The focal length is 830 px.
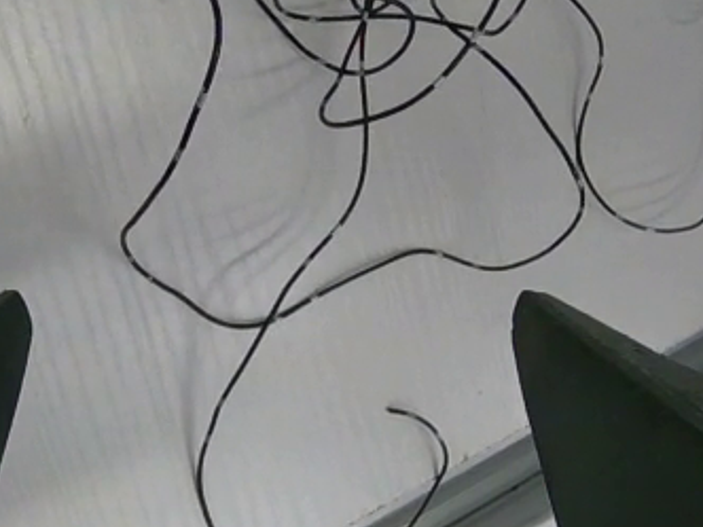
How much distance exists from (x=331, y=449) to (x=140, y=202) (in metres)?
0.105

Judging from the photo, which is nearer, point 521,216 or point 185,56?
point 185,56

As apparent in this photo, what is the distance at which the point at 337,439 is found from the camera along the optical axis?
269 millimetres

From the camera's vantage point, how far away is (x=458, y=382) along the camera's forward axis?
292 millimetres

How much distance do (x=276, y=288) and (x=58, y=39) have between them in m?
0.095

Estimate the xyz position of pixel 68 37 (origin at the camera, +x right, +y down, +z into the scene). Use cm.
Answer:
(-7.2, -5.7, 19.9)

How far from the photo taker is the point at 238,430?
9.79 inches

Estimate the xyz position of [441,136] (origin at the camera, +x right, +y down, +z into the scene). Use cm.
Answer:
(2.8, -4.1, 26.7)

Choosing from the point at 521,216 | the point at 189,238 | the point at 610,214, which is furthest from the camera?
the point at 610,214

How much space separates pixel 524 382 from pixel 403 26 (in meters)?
0.140

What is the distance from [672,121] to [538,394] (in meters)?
0.218

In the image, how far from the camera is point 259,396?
0.250 meters

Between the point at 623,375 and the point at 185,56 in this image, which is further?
the point at 185,56

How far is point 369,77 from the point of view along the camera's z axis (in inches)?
9.77

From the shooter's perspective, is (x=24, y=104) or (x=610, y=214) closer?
(x=24, y=104)

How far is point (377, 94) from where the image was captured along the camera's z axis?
0.251m

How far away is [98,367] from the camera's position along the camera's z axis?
0.725 feet

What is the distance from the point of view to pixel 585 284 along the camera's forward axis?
0.316 metres

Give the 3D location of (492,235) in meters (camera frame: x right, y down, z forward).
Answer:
(0.047, -0.009, 0.286)

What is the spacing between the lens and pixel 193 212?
22.7cm

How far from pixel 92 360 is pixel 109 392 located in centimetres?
1.1

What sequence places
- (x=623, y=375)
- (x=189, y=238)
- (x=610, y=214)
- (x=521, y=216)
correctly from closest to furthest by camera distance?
(x=623, y=375)
(x=189, y=238)
(x=521, y=216)
(x=610, y=214)
